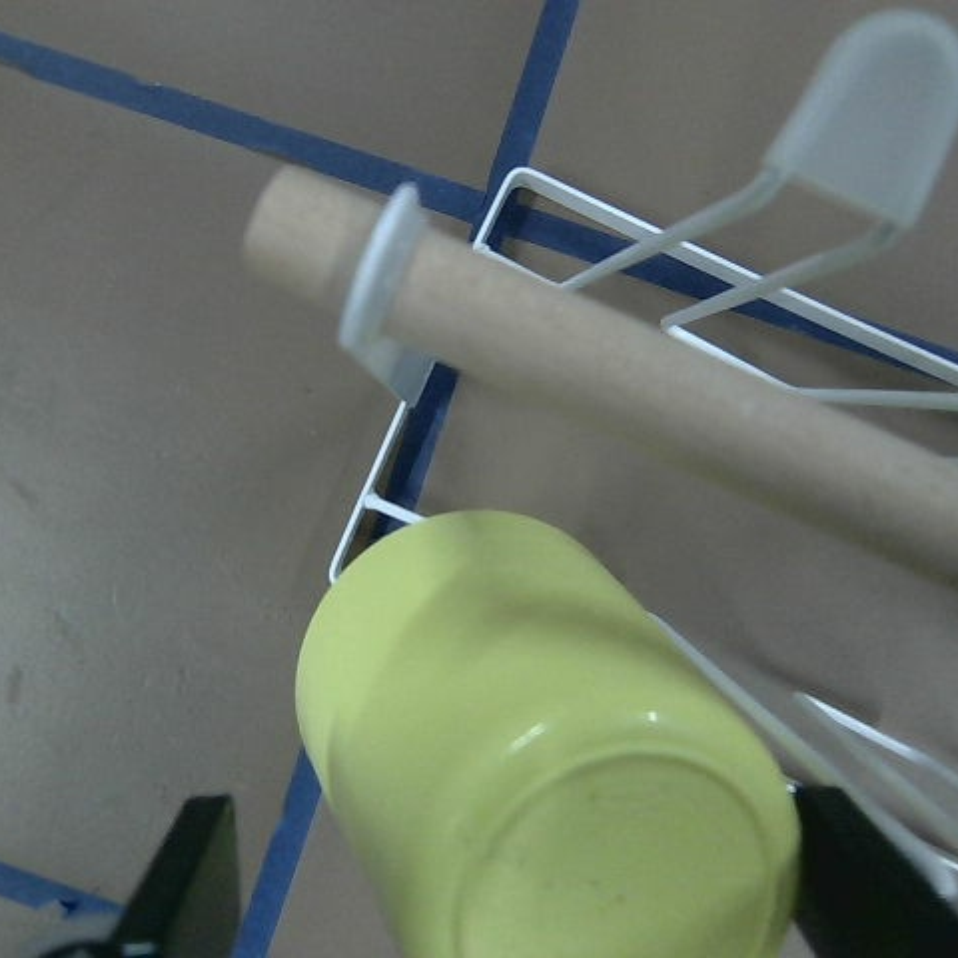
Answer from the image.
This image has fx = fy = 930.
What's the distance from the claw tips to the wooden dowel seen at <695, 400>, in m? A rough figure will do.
0.09 m
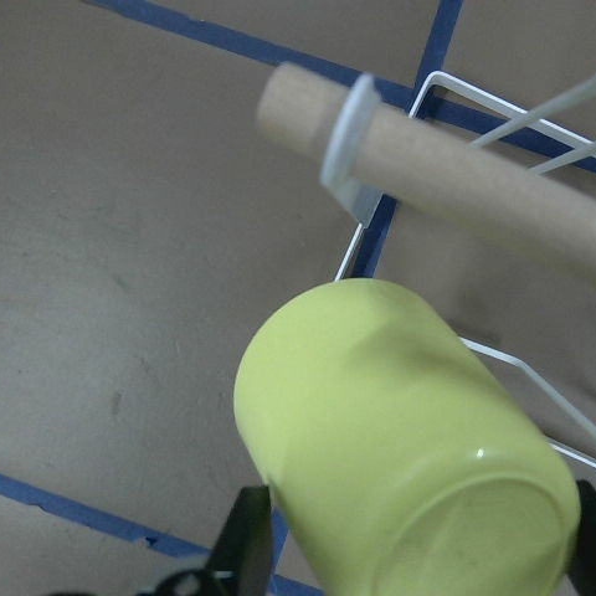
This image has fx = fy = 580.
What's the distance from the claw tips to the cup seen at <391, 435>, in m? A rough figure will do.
0.05 m
